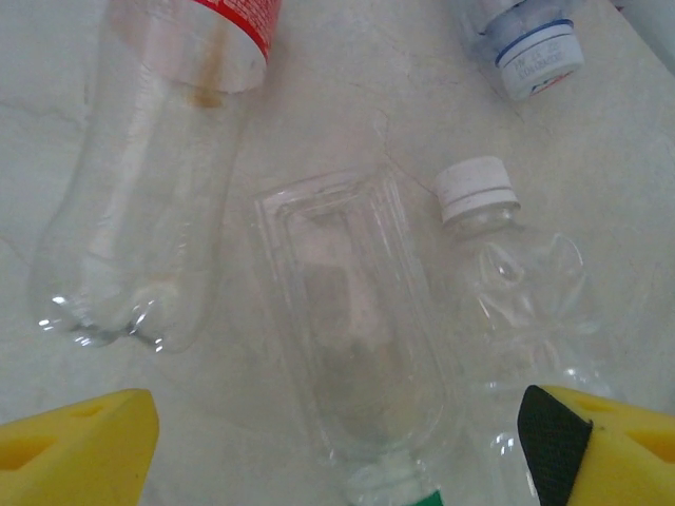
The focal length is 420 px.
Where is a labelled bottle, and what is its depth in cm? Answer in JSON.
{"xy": [160, 183], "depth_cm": 19.0}
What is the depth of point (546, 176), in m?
0.212
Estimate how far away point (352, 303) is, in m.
0.193
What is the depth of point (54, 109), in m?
0.189
